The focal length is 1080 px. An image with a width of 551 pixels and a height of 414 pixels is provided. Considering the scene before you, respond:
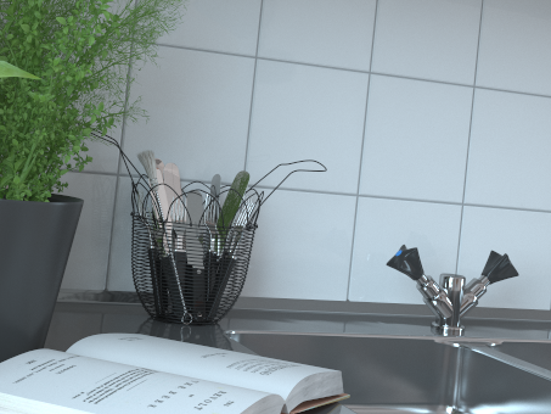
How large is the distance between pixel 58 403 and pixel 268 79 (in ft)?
2.65

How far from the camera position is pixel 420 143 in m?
1.67

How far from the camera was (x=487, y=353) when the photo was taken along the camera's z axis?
4.81 feet

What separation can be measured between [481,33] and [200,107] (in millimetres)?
484

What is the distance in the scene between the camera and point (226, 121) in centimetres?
155

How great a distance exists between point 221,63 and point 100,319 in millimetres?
409

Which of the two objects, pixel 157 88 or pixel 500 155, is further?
pixel 500 155

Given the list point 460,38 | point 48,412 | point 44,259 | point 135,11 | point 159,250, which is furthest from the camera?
point 460,38

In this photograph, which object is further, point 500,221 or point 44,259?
point 500,221

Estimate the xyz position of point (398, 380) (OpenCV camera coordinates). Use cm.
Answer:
(17, 23, 149)

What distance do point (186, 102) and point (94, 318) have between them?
0.34m

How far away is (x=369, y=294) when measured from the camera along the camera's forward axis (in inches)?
65.3

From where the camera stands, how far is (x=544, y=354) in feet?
5.20

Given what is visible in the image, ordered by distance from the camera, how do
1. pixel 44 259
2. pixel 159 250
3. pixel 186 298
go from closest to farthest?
pixel 44 259 < pixel 159 250 < pixel 186 298

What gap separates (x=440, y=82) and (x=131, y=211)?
0.53m

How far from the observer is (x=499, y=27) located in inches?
67.2

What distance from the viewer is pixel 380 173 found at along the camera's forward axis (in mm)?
1648

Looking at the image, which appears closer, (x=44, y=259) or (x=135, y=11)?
(x=44, y=259)

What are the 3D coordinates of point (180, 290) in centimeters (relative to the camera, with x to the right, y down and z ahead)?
(-12, 10, 138)

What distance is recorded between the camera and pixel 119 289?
1507mm

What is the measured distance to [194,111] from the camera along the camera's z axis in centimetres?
152

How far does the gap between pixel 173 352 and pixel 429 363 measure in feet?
1.91

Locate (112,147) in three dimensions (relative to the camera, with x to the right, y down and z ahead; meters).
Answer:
(-0.23, -0.08, 1.48)
